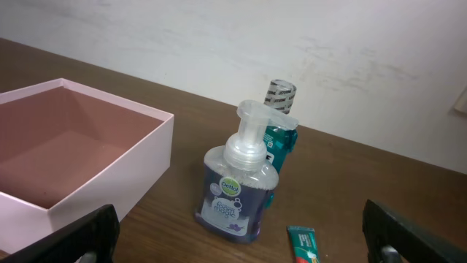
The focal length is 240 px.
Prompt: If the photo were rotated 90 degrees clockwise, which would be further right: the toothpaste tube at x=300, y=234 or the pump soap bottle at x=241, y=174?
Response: The pump soap bottle.

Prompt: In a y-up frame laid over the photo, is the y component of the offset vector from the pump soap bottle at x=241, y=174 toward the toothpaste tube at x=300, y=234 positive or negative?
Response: Negative.

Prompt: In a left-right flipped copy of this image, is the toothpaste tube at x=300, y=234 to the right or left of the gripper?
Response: Left.

